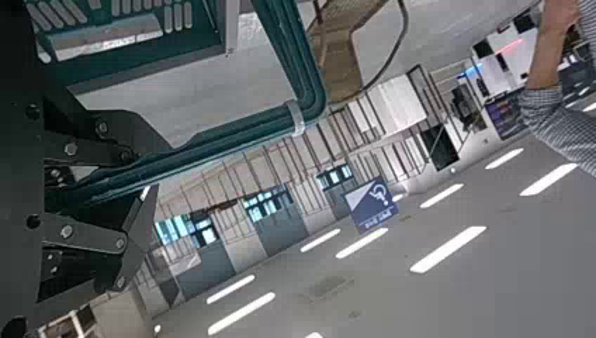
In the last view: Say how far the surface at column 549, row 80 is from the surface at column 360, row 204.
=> The Euclidean distance from the surface at column 549, row 80 to the surface at column 360, row 204 measures 3.03 m.
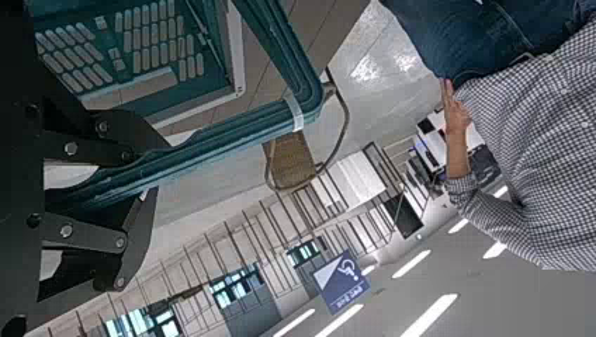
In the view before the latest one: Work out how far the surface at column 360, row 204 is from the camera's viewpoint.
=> From the look of it, the surface at column 360, row 204 is 3.78 m from the camera.
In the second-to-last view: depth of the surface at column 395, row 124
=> The surface at column 395, row 124 appears at a camera distance of 5.24 m.
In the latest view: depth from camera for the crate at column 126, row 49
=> The range from the camera to the crate at column 126, row 49 is 0.31 m.
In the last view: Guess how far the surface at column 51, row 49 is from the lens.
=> From the look of it, the surface at column 51, row 49 is 0.30 m from the camera.
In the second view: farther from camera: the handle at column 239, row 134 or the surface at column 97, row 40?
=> Of the two, the handle at column 239, row 134 and the surface at column 97, row 40, the farther is the surface at column 97, row 40.
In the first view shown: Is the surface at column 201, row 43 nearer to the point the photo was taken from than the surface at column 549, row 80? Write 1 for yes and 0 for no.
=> 1
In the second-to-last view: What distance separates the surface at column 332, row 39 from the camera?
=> The distance between the lens and the surface at column 332, row 39 is 1.69 m.
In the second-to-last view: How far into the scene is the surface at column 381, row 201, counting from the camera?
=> The distance from the camera to the surface at column 381, row 201 is 3.87 m.
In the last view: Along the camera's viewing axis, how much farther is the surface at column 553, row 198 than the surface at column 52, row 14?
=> The camera's distance to the surface at column 553, row 198 is greater than its distance to the surface at column 52, row 14 by 0.40 m.
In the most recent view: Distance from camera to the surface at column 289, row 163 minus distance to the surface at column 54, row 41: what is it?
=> The front-to-back separation from the surface at column 54, row 41 back to the surface at column 289, row 163 is 1.56 m.
